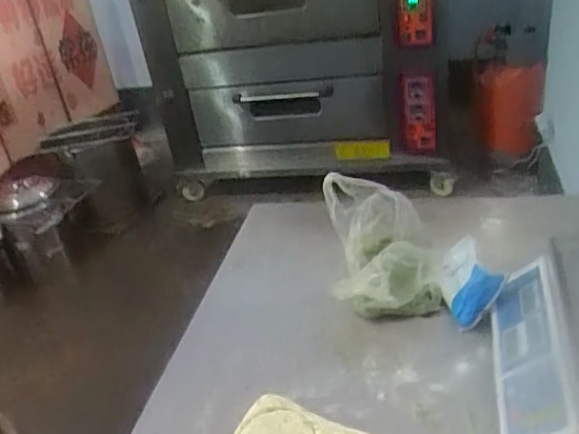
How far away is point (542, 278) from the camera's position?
0.864m

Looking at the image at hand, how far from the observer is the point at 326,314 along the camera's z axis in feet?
3.049

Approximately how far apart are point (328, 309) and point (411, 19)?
5.878 ft

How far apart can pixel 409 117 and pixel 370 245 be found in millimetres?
1862

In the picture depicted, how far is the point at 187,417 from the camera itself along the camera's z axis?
2.586 feet

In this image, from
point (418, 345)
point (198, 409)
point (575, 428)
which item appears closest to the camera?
point (575, 428)

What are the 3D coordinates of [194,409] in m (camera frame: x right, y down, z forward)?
(-0.129, 0.263, 0.801)

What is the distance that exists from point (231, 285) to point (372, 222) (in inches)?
10.56

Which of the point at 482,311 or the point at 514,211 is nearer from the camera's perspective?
the point at 482,311

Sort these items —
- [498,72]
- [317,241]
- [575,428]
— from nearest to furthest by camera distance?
[575,428], [317,241], [498,72]

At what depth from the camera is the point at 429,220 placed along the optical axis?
1092 millimetres

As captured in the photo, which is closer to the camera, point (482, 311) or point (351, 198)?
point (482, 311)

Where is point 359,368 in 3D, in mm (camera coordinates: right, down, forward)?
(102, 222, 859)

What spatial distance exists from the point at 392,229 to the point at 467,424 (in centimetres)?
40.9

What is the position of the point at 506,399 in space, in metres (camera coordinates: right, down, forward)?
(0.273, 0.229, 0.738)

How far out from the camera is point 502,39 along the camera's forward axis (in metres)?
2.478

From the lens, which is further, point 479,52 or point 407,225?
point 479,52

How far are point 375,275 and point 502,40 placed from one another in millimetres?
1961

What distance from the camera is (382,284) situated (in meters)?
0.904

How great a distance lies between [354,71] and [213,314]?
217.7 centimetres

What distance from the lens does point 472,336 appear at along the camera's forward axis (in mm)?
894

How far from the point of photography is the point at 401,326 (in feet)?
3.047

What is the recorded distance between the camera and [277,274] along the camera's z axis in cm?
100.5
